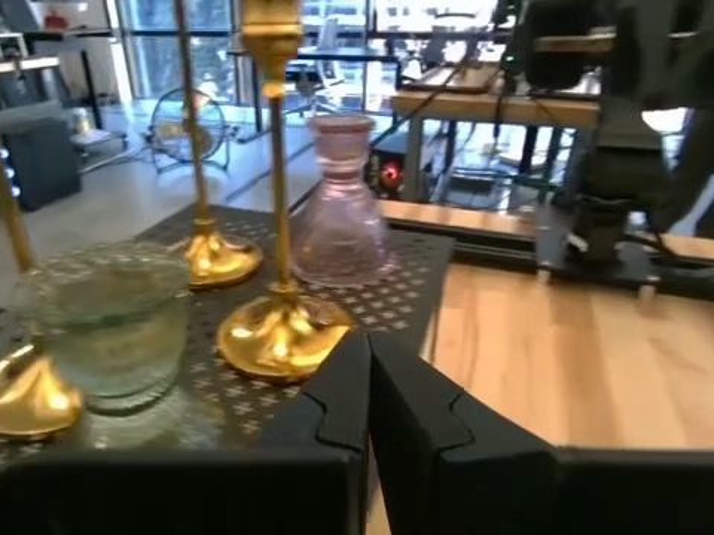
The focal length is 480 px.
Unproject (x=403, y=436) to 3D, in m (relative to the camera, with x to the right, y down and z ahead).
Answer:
(0.007, 0.026, 0.074)

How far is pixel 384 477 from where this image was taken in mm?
87

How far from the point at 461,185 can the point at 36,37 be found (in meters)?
3.189

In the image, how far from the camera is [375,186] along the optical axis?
8.564 feet

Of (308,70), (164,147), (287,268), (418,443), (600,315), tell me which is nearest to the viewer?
(418,443)

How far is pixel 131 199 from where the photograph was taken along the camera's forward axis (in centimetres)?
317.5

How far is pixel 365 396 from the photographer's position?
7.4 centimetres

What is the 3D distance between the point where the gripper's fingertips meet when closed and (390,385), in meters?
0.029

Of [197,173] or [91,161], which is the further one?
[91,161]

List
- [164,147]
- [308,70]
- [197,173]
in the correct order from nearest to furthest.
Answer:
[197,173] → [164,147] → [308,70]

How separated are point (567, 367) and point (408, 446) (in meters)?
0.440

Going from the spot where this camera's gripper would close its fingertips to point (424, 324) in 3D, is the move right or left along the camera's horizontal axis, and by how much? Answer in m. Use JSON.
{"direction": "right", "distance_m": 0.033}

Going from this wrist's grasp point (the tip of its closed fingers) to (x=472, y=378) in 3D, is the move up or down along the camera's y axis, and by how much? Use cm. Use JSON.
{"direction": "down", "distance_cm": 8.1}

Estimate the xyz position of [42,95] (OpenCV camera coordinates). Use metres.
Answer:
(-2.272, -1.243, 3.316)

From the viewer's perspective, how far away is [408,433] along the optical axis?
0.071 metres

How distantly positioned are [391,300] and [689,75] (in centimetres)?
21.1

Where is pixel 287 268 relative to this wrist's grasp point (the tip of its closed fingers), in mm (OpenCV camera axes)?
(-36, -20, 117)

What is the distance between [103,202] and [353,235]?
130.07 inches

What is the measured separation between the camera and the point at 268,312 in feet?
0.770

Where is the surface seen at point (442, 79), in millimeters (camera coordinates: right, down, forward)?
(371, -822, 2137)

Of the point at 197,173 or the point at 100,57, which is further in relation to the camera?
the point at 100,57

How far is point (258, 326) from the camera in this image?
23.2 cm

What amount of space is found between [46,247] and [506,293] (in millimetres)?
2646

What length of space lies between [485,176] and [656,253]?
246.1 centimetres

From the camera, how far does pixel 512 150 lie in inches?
129.05

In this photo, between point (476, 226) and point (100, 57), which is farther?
point (100, 57)

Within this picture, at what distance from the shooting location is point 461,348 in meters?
0.482
